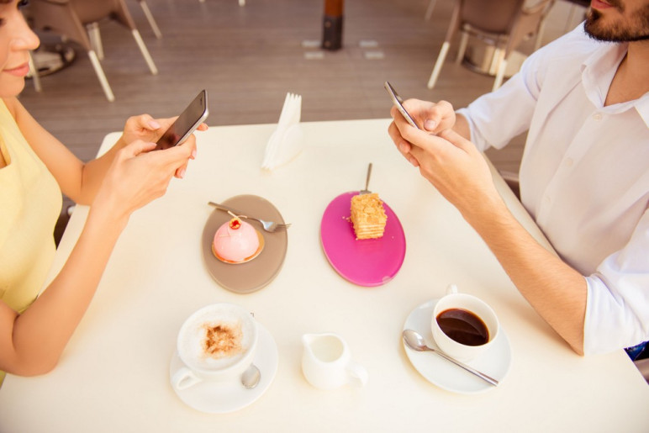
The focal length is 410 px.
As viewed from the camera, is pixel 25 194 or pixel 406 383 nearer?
pixel 406 383

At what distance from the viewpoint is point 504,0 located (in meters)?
2.66

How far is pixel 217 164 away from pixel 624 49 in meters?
1.16

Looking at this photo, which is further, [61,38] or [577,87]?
[61,38]

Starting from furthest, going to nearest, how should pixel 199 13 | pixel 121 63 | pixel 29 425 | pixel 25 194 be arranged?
pixel 199 13 → pixel 121 63 → pixel 25 194 → pixel 29 425

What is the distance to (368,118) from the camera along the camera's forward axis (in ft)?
9.84

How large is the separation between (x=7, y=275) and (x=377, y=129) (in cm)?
112

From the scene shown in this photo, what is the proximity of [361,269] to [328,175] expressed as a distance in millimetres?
374

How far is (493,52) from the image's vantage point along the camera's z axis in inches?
135

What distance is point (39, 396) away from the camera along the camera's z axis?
30.9 inches

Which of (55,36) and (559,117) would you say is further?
(55,36)

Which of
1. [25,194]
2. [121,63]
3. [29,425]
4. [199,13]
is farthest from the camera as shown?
[199,13]

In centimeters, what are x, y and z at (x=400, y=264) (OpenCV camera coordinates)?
(19, 12, 101)

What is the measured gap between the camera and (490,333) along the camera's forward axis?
32.3 inches

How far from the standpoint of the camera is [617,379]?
2.75 feet

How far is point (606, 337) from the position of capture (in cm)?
83

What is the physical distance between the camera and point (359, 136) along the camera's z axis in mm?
1397

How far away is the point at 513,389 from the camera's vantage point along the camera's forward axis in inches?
32.3

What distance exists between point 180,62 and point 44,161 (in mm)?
2688

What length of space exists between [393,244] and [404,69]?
285 centimetres

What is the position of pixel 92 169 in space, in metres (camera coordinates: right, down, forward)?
(-0.67, -0.14, 1.18)

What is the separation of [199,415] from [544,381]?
2.26 feet

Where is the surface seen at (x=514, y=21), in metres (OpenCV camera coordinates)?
(1.26, -1.30, 2.71)
